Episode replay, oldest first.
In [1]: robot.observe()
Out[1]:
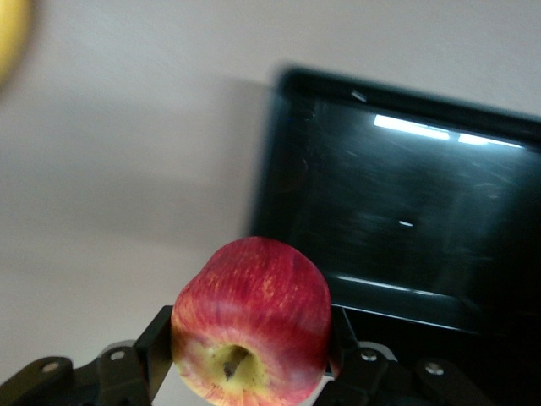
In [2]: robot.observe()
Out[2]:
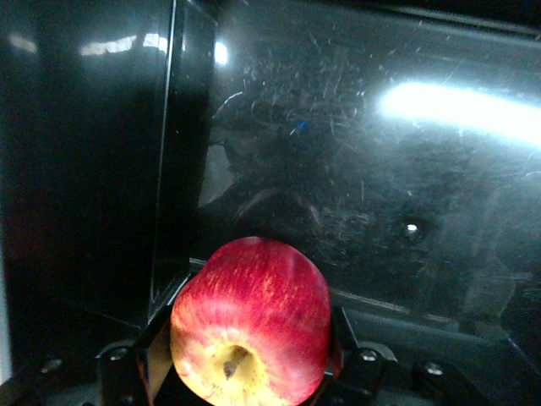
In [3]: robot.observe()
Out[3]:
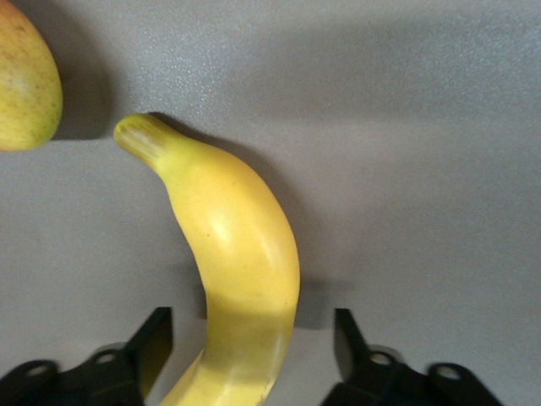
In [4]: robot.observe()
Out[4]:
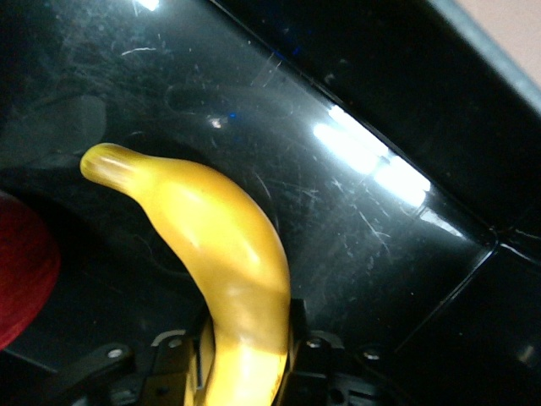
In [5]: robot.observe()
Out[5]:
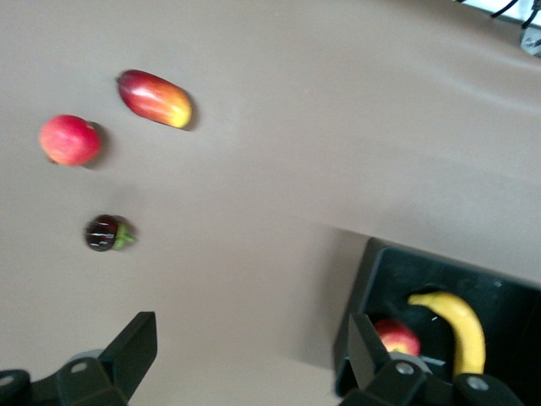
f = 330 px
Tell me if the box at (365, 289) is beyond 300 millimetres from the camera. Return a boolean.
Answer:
True
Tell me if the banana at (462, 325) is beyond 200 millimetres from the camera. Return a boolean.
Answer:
True
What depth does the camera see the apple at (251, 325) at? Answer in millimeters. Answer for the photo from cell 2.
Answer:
121
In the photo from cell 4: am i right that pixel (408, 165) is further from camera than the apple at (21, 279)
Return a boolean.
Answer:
True
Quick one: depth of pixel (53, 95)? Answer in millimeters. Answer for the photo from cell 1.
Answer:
331
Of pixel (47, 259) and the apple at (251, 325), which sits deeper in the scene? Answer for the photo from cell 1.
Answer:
pixel (47, 259)
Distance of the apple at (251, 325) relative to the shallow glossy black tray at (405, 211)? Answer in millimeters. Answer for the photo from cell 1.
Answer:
268
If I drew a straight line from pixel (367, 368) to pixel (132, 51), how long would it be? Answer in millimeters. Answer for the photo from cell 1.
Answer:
337
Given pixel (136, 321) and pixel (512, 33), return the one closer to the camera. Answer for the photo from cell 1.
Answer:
pixel (512, 33)
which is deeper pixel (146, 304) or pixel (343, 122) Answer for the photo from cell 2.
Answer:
pixel (146, 304)
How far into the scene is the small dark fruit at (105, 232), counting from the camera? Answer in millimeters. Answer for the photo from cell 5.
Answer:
527
